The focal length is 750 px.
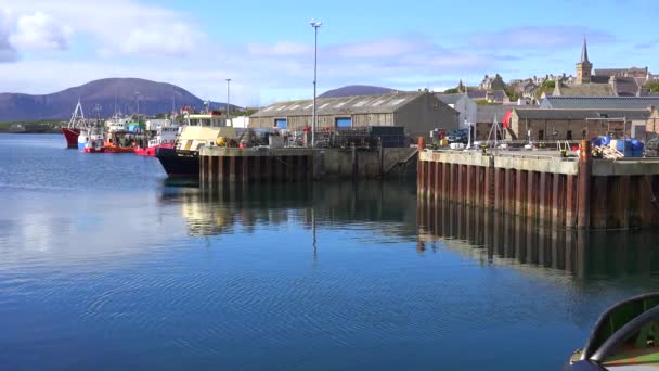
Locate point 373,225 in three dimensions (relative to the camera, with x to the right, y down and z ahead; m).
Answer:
(2.21, 1.99, 37.53)

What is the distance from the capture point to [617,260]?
88.4 feet

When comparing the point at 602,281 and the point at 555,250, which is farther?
the point at 555,250

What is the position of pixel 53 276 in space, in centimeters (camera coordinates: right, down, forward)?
(-882, 289, 2384)

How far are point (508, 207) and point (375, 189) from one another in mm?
20755

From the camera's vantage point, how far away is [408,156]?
219 ft

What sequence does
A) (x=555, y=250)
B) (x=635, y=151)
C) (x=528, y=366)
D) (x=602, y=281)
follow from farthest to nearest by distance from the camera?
(x=635, y=151), (x=555, y=250), (x=602, y=281), (x=528, y=366)

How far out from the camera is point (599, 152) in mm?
33344

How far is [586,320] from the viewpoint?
62.5ft

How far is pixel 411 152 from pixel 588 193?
36.2m

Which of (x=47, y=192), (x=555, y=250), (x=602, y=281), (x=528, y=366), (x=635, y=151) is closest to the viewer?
(x=528, y=366)

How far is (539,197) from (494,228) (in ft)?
8.30

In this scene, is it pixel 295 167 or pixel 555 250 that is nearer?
pixel 555 250

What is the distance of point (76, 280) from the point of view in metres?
23.2

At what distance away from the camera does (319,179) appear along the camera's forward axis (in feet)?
204

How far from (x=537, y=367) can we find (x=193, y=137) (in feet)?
188

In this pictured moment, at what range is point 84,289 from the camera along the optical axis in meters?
22.0

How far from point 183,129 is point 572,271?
53.3m

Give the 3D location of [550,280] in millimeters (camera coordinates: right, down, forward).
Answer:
(7051, 3032, 23844)

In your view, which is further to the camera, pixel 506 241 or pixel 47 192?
pixel 47 192

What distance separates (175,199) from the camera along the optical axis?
163 ft

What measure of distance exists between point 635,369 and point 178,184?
52.6 metres

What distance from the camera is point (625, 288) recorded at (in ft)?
75.6
